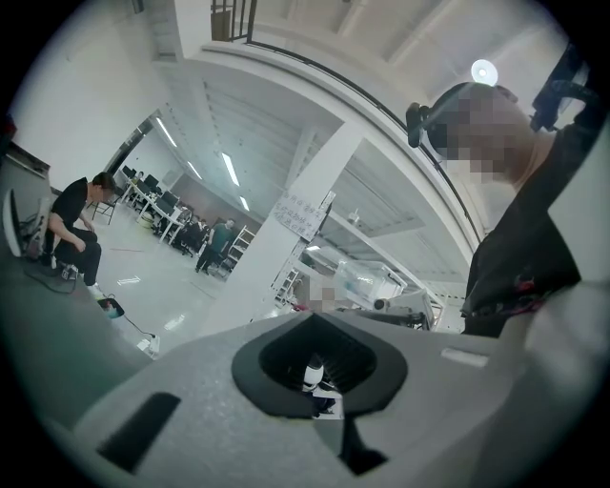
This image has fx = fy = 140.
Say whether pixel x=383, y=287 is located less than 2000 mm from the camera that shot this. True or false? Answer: True
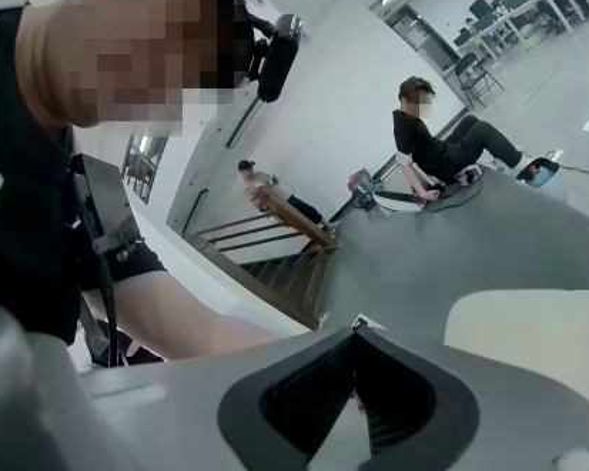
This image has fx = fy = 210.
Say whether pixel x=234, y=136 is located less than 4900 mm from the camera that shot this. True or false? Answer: True
